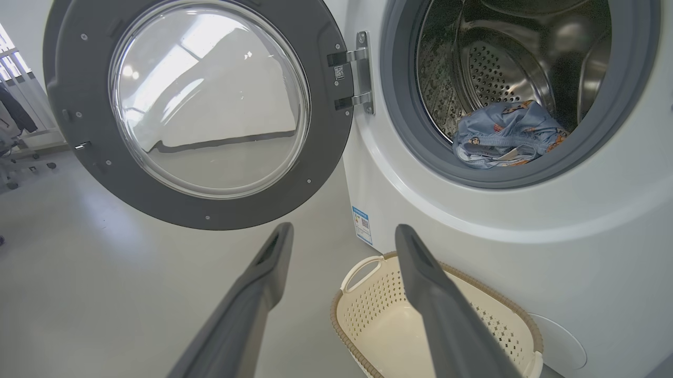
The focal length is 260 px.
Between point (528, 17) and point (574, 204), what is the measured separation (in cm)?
42.6

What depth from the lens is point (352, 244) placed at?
2.395ft

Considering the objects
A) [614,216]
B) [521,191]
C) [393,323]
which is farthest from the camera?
[393,323]

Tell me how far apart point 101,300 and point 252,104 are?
29.99 inches

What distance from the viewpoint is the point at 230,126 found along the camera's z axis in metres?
0.399

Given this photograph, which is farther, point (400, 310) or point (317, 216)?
point (317, 216)

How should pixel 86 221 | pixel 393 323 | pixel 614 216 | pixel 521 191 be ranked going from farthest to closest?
1. pixel 86 221
2. pixel 393 323
3. pixel 521 191
4. pixel 614 216

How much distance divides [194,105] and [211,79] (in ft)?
0.148

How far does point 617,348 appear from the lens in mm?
287

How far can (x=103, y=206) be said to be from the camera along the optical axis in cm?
124.7

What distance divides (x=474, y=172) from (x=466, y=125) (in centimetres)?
9.9

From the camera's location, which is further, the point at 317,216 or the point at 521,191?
the point at 317,216

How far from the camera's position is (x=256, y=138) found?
0.425 m

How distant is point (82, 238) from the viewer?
101.6 centimetres

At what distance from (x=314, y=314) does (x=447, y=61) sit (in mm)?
638

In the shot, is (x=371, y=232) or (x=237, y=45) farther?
(x=371, y=232)

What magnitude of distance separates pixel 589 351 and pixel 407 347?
26.9 cm

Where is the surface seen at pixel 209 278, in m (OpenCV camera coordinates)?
(-0.352, 0.253, 0.711)

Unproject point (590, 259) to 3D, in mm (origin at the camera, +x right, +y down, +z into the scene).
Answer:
(286, 81, 278)

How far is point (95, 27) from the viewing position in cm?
30.7

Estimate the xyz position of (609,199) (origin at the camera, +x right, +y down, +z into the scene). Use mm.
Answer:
(281, 12, 253)

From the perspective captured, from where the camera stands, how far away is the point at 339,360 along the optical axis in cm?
46.8

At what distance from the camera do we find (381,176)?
516 millimetres
